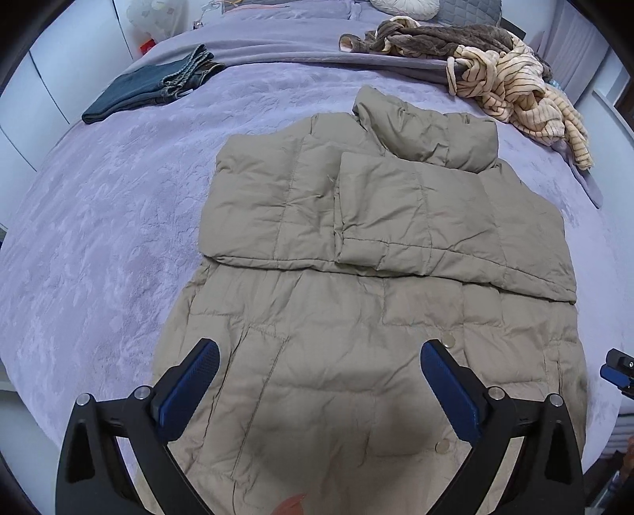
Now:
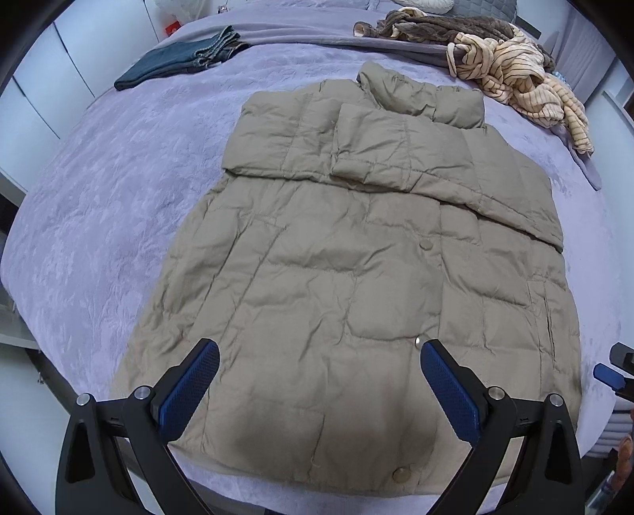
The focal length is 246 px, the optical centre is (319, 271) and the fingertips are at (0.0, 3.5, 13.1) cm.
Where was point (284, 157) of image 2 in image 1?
[276, 239]
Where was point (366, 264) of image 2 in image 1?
[387, 384]
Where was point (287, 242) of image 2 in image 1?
[293, 362]
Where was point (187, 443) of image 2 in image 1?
out of view
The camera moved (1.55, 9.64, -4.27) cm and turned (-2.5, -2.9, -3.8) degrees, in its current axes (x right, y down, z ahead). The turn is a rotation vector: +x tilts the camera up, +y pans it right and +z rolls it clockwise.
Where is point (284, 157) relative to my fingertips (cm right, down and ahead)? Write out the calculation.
Same point in image 1: (276, 239)
Lens distortion: too large to triangulate
Estimated depth ~ 27.8 cm
Right of the camera ~ -4.3 cm
Down from the camera ~ -14.0 cm
Offset = (right, down, depth) - fingertips = (-4.3, -14.0, 27.8) - (0.0, 3.5, 13.1) = (-4.3, -17.5, 14.7) cm
Between the fingers? no
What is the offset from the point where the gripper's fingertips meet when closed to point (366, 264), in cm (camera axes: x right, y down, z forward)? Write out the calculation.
Same point in image 1: (387, 384)
Lens distortion: too large to triangulate
Estimated depth ~ 23.0 cm
Right of the camera = (x - centre x) * depth / focal length = (366 - 319) * 23.0 / 246 = 4.4 cm
Down from the camera = (y - centre y) * depth / focal length = (264 - 271) * 23.0 / 246 = -0.7 cm
Offset = (right, down, depth) - fingertips = (4.4, -0.7, 23.0) - (0.0, 3.5, 13.1) = (4.4, -4.2, 9.9) cm
Between the fingers? no
